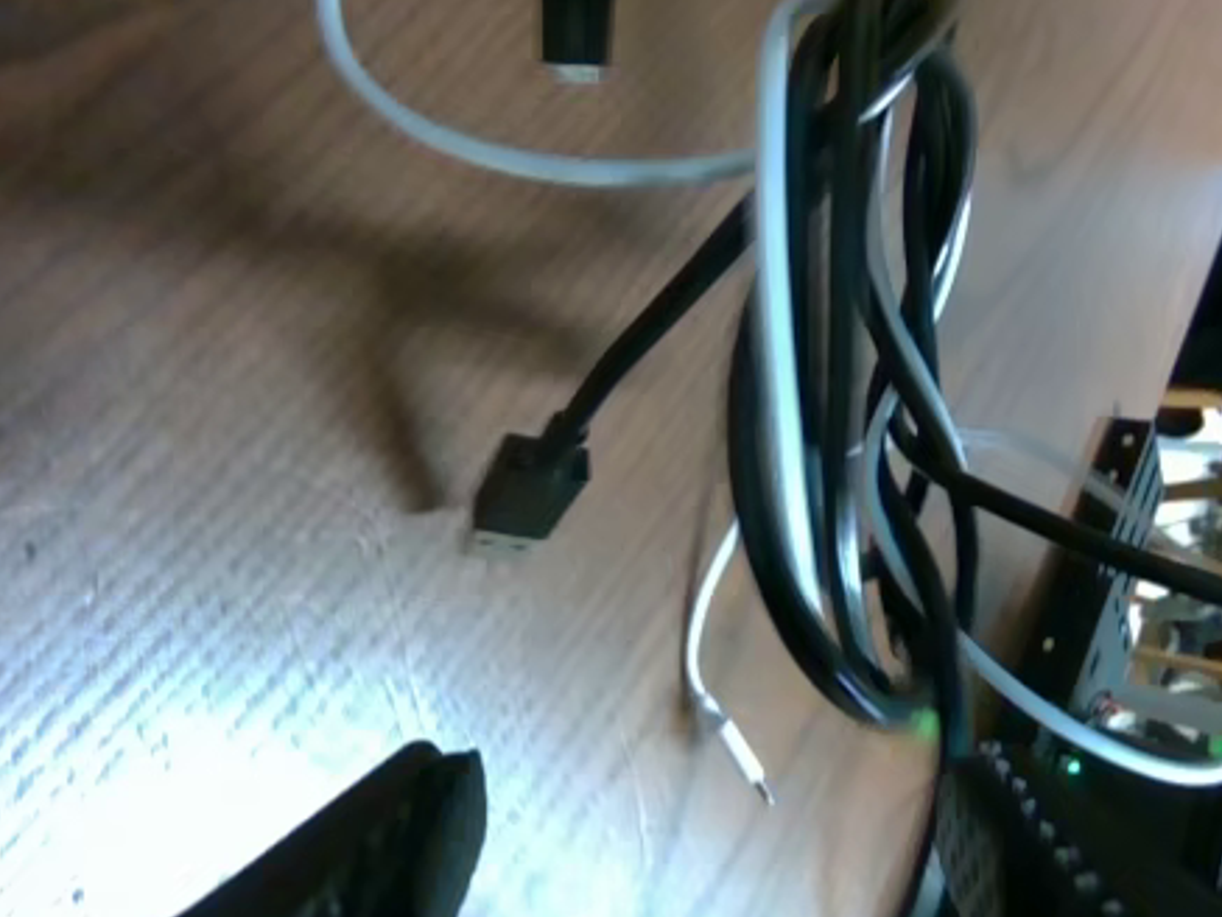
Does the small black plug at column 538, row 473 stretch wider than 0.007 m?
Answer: Yes
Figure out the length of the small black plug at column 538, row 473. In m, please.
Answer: 0.024 m
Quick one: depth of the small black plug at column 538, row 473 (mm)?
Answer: 182 mm
